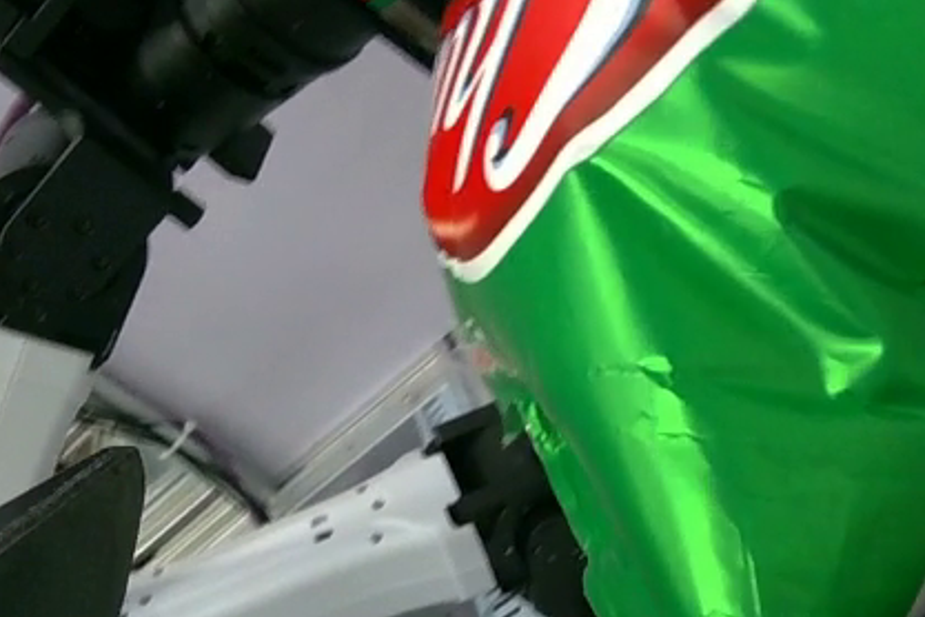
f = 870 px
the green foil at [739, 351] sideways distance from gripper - 0.030 m to the right
